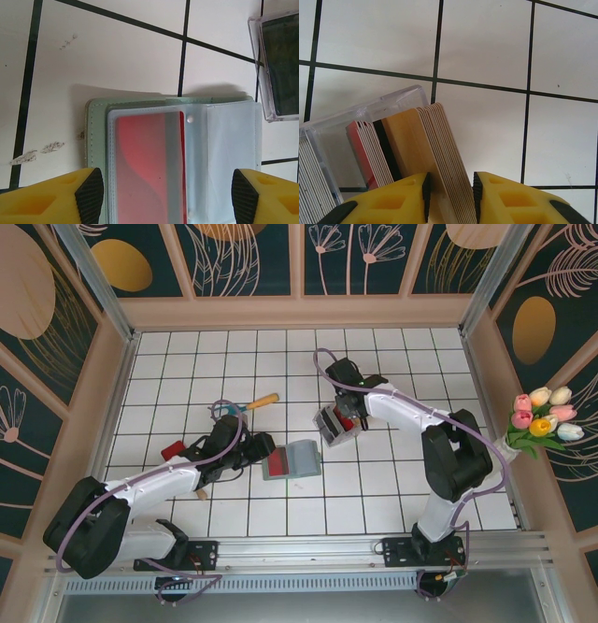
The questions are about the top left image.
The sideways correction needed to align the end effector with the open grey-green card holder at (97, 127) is 41 millimeters left.
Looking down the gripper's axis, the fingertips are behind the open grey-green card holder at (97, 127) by 47 millimeters.
